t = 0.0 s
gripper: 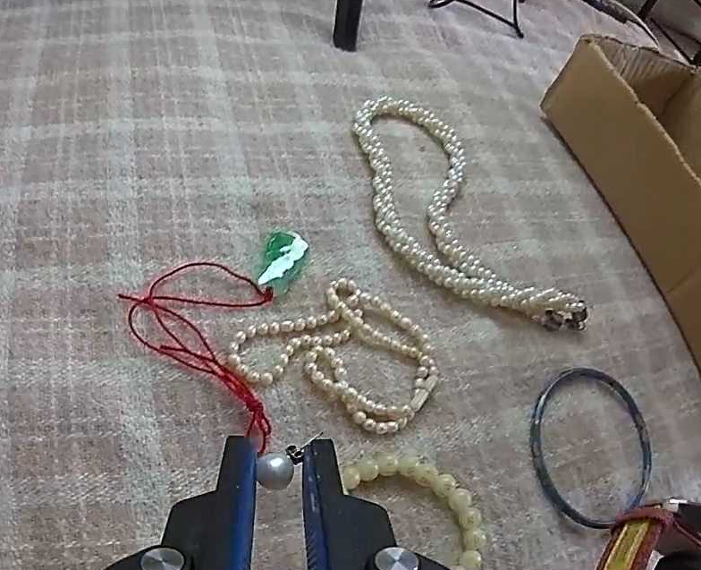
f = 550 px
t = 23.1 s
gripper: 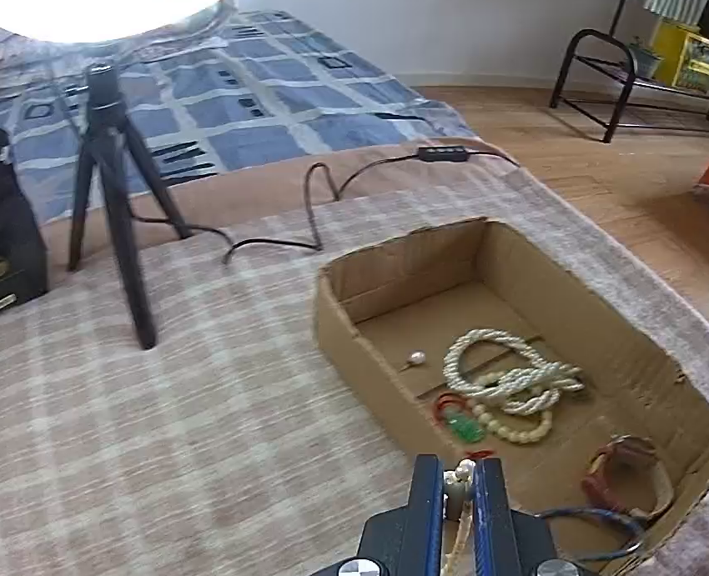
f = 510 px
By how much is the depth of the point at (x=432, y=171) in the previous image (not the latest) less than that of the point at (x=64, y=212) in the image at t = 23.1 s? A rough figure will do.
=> 9 in
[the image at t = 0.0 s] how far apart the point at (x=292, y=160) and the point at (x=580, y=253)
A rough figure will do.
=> 6 in
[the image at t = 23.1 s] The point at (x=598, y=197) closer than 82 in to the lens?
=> yes
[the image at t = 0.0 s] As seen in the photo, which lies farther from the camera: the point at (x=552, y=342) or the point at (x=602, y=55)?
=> the point at (x=602, y=55)
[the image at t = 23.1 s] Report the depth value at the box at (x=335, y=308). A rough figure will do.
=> 12 in
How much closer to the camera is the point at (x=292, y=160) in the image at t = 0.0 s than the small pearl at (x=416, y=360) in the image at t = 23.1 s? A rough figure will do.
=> 4 in
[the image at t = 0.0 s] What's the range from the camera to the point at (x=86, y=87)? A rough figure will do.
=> 9 in
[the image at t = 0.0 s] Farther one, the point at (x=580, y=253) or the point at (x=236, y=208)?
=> the point at (x=580, y=253)
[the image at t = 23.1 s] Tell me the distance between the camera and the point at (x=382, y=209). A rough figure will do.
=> 20 in
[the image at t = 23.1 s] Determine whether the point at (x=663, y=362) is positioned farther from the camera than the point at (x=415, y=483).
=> yes
